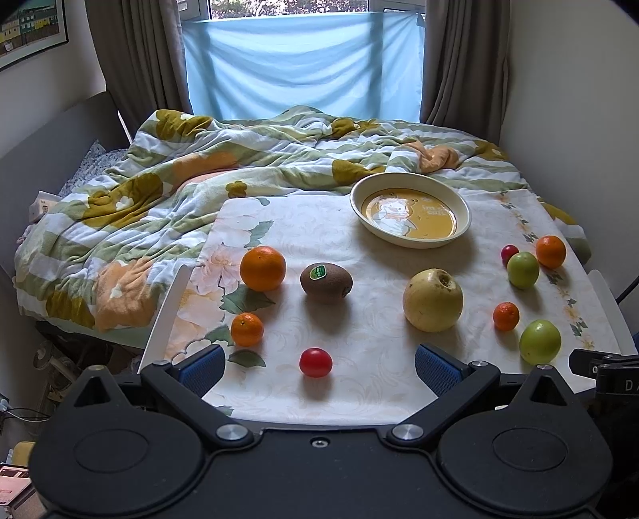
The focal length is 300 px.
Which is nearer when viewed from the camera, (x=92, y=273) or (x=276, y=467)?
(x=276, y=467)

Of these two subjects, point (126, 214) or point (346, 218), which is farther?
point (126, 214)

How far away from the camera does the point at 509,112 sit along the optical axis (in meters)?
1.083

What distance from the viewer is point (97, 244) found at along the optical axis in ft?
2.331

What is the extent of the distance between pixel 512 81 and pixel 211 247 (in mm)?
1517

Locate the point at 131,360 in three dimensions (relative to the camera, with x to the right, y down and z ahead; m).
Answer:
(-0.599, 0.258, 0.781)

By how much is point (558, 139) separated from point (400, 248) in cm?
102.4

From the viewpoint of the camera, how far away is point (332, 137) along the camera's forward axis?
114.6cm

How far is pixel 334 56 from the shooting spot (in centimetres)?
123.1

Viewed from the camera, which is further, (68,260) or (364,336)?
(68,260)

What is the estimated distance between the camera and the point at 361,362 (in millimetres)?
304

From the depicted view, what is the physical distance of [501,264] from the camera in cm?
39.3

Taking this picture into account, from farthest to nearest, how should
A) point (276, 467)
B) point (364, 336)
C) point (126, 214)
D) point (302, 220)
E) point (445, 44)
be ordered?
point (445, 44) → point (126, 214) → point (302, 220) → point (364, 336) → point (276, 467)

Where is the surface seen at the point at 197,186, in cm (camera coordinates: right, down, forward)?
(-38.2, -28.7, 83.8)

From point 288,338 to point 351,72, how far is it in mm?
1519

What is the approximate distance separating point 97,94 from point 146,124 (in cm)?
55.1

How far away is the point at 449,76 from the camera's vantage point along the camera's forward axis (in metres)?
1.111

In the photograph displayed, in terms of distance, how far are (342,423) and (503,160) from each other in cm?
122.6

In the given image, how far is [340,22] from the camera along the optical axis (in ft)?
3.560

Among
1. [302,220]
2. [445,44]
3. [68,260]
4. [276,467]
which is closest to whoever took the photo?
[276,467]

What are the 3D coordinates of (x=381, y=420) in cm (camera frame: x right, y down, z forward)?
(5.8, 13.5, 25.8)

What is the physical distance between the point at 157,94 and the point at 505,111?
5.819 feet

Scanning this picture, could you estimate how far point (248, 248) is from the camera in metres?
0.427
